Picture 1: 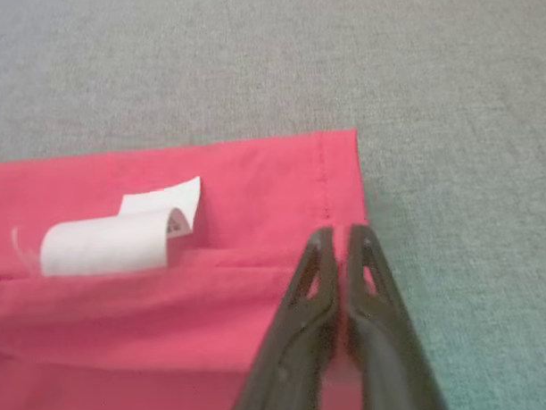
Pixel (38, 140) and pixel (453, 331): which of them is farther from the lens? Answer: pixel (38, 140)
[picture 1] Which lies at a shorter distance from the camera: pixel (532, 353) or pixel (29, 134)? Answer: pixel (532, 353)
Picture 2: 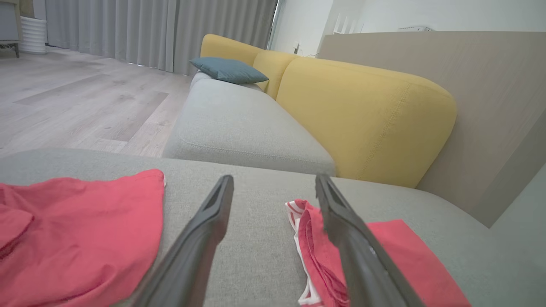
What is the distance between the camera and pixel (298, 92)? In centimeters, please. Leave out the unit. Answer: 124.1
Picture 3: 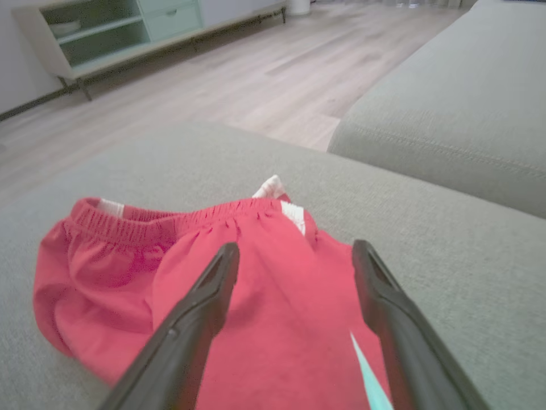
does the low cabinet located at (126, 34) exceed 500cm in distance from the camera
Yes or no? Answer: No.
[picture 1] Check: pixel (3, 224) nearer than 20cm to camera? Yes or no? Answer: Yes.
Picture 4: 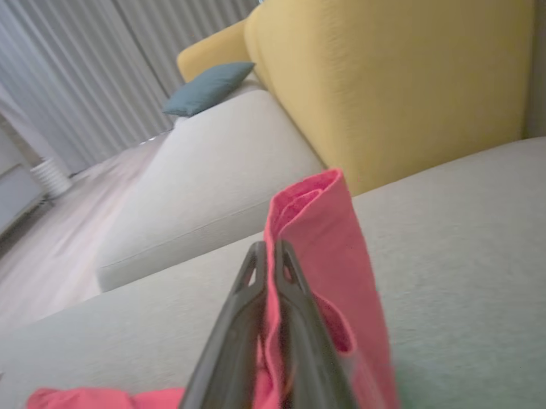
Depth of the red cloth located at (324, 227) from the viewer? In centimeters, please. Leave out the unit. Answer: 11.1
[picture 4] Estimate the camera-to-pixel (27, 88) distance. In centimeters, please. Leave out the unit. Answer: 312.1
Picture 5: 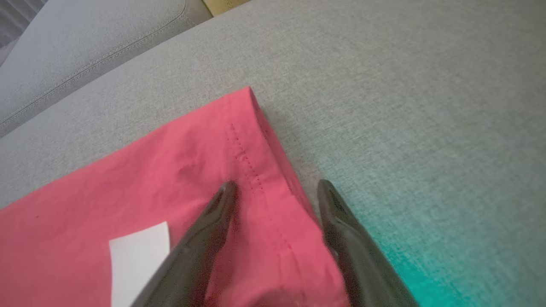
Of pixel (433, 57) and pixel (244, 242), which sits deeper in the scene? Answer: pixel (433, 57)
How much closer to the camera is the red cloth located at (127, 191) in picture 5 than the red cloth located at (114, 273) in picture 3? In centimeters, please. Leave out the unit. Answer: 6.3
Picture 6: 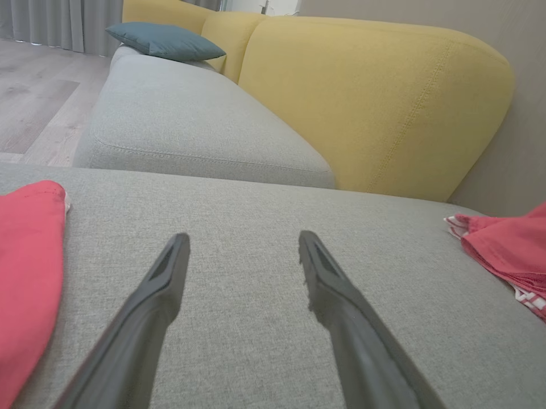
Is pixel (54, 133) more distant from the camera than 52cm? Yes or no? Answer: Yes.
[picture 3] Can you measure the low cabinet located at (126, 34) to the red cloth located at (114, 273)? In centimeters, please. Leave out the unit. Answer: 217.6
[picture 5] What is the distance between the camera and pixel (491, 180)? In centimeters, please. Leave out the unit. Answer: 8.6
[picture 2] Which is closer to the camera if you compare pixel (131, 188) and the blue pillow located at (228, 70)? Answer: pixel (131, 188)
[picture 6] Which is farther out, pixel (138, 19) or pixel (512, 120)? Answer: pixel (138, 19)
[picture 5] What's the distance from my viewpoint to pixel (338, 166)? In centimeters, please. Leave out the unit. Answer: 10.2
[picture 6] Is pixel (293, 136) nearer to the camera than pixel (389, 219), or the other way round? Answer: pixel (389, 219)
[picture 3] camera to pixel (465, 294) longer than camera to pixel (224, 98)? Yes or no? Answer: No.
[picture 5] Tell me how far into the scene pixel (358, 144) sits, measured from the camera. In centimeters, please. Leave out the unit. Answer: 10.5
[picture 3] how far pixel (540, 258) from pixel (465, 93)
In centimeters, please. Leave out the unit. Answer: 34.3
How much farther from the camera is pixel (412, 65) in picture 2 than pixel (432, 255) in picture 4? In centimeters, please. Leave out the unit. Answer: 66.2
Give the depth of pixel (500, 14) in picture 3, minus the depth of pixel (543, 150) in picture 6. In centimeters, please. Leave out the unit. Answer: 15.0
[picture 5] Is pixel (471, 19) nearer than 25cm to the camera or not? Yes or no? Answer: Yes.
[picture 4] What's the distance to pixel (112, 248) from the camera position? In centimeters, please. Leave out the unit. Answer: 59.7
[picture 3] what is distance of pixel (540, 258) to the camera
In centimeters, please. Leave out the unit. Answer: 19.1
